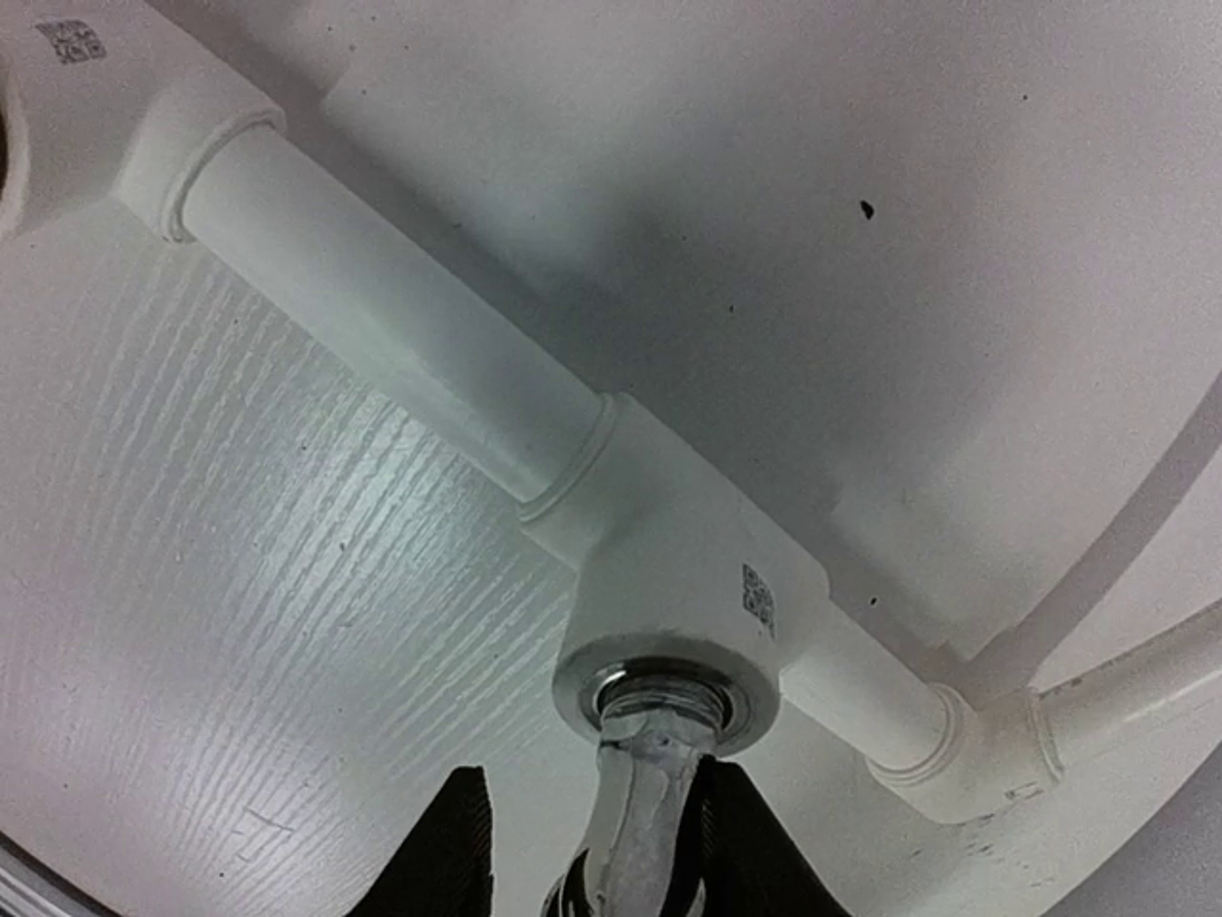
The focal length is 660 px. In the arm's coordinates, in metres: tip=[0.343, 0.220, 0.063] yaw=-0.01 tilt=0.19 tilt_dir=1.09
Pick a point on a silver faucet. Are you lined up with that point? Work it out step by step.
Silver faucet: pixel (646, 793)
Spot straight below the gripper: (611, 789)
Gap right in the image ≈ 0.003 m
Gap up in the image ≈ 0.009 m
Image right, in the arm's axes = (cos(yaw), sin(yaw)) = (cos(-0.01), sin(-0.01)) = (1.000, -0.010)
Image up, in the arm's axes = (-sin(yaw), cos(yaw)) = (0.010, 1.000)
Move = gap right × image right + gap up × image up = 0.003 × (1.000, -0.010) + 0.009 × (0.010, 1.000) = (0.003, 0.009) m
Goal = tip + move = (0.343, 0.220) + (0.003, 0.009) = (0.346, 0.229) m
Distance to move = √(0.003² + 0.009²) = 0.009 m
Lined up (within 0.02 m)? 0.009 < 0.02, so yes
